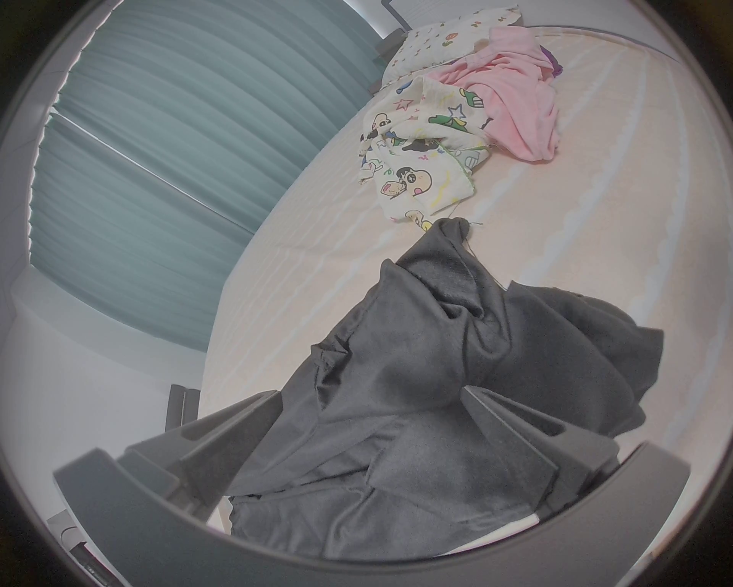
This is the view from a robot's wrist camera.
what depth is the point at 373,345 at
About 16.7cm from the camera.

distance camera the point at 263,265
Roughly 58.9cm.

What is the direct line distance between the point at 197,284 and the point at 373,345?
Roughly 194.6cm in a straight line.

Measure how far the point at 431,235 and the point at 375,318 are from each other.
approx 8.8cm

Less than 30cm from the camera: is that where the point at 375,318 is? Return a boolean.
true

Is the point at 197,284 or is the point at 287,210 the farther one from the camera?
The point at 197,284 sits farther back.

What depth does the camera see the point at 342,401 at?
16.0cm, roughly.

